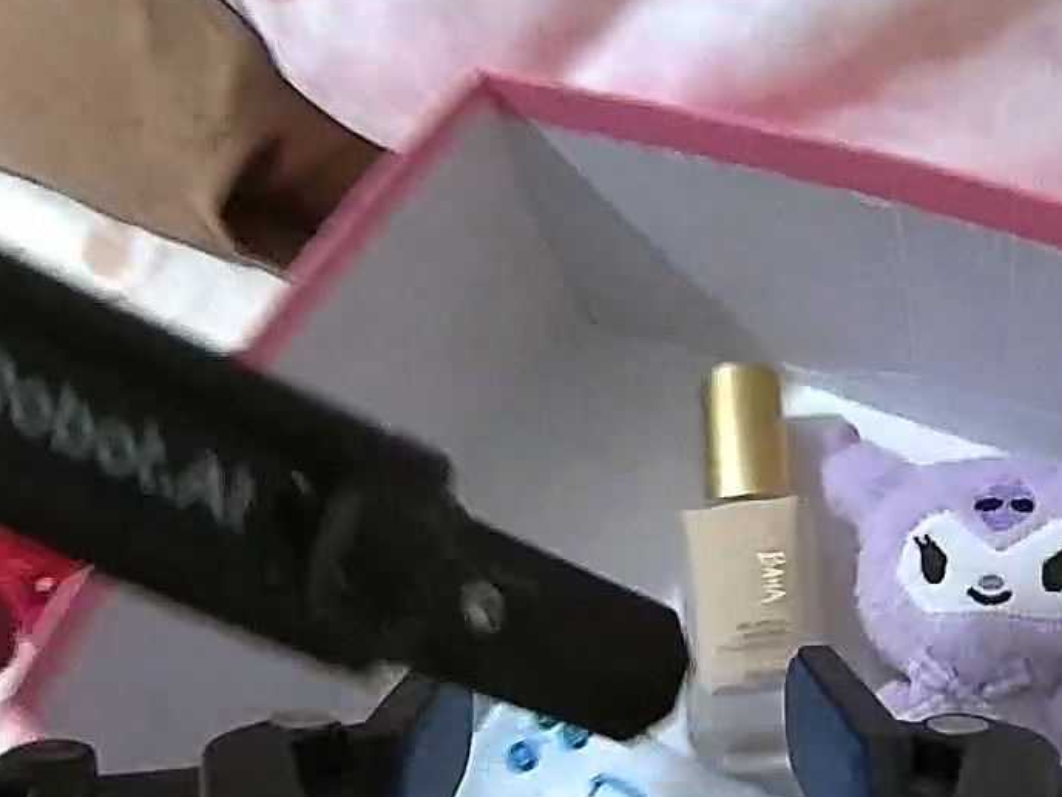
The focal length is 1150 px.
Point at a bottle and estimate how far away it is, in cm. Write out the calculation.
Position in the image: (744, 536)
Edge pixels: (687, 572), (812, 571)
Size in pixels = sqrt((812 - 687)^2 + (572 - 571)^2) = 125 px
Physical size: about 3.2 cm
Depth = focal length * physical size / size in pixels = 1150 * 3.2 / 125 = 29.4 cm
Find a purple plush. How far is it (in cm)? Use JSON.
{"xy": [1002, 578], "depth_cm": 26.4}
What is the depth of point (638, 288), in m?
0.352
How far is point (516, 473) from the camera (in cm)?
35.9
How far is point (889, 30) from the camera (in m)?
0.271
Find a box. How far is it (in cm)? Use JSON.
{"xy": [530, 292], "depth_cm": 35.5}
